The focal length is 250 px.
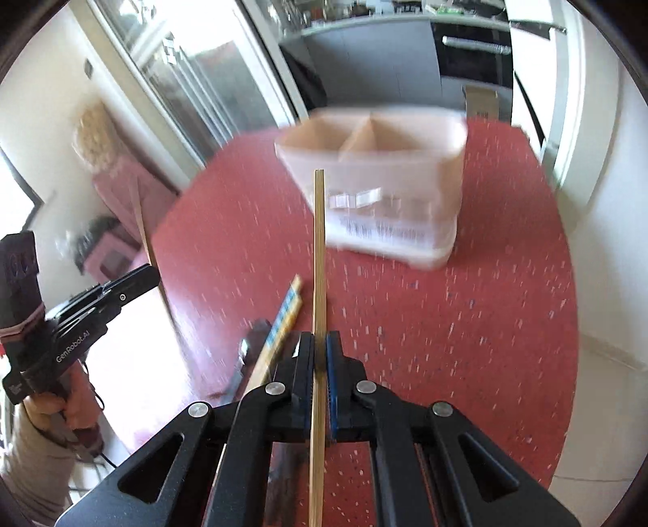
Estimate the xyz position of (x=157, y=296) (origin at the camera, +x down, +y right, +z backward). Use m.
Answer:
(0.031, -0.265, -0.352)

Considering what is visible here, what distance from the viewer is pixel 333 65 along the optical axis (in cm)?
144.7

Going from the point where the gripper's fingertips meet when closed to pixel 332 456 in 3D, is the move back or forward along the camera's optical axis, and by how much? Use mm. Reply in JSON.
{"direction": "forward", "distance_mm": 38}

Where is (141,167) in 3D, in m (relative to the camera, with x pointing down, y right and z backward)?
(-0.643, -1.031, -1.090)

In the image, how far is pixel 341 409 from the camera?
2.87 inches

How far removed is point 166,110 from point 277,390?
3.926ft

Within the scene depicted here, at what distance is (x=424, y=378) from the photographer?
0.178 metres

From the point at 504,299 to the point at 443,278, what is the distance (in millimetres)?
66

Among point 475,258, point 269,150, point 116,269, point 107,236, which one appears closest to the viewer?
point 475,258

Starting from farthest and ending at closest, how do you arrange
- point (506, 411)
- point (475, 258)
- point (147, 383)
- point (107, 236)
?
1. point (107, 236)
2. point (147, 383)
3. point (475, 258)
4. point (506, 411)

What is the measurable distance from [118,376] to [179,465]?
1.342 feet

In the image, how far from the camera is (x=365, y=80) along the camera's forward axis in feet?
4.792

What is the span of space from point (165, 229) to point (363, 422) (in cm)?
54.5

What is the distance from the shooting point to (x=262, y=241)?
325mm

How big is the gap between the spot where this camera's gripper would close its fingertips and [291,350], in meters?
0.110

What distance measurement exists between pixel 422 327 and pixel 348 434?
0.157m

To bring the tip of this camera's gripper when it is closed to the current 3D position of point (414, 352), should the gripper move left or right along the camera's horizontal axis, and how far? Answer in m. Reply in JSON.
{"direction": "right", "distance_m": 0.081}

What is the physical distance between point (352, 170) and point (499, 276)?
170 millimetres

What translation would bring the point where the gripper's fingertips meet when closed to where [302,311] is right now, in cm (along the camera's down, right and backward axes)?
(-0.2, -1.6, -12.0)

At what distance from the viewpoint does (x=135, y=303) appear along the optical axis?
0.372m

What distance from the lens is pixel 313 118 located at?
0.218 metres

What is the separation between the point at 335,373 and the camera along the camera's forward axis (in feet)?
0.300

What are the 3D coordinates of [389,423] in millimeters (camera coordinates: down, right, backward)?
(42, 21, -60)

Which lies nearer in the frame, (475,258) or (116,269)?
(475,258)

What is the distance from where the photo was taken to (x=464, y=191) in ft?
0.846

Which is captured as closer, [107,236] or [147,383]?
[147,383]

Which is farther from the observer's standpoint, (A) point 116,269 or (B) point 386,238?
(A) point 116,269
